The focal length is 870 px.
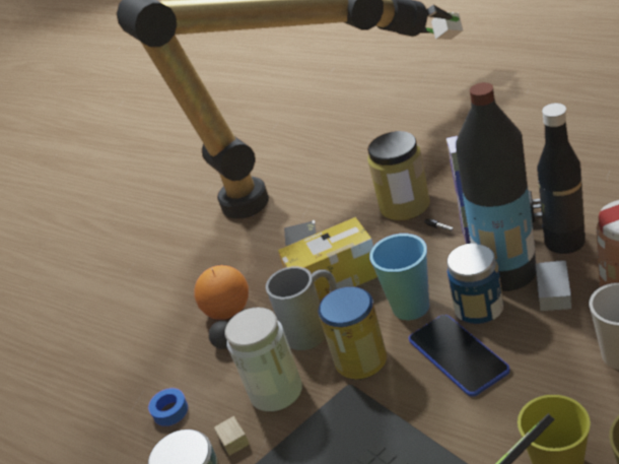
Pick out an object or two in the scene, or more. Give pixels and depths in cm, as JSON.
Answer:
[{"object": "can", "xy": [353, 332], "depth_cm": 113.4}, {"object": "ball", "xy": [218, 335], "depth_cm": 127.8}, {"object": "block", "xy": [446, 27], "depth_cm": 164.2}, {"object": "cup", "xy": [612, 334], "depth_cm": 105.7}]

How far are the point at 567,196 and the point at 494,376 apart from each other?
0.282 metres

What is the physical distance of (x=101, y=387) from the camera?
130.3cm

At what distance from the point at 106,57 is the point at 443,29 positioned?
999mm

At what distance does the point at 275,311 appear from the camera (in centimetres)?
123.4

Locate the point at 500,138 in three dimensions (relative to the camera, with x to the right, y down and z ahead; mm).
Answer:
(244, -119, 1113)

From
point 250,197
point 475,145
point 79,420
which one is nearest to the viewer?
point 475,145

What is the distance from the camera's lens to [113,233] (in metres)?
1.619

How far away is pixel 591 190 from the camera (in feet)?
4.550

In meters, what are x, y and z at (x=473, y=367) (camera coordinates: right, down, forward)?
(0.216, 0.178, 1.151)

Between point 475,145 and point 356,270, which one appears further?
point 356,270

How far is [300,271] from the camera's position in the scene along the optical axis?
124.8 centimetres

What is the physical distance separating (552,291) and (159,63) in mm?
683

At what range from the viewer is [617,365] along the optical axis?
1096 millimetres

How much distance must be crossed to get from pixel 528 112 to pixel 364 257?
1.636ft

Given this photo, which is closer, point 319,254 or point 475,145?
point 475,145

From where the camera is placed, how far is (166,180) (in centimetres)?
171.9

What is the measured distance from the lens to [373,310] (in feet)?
3.770
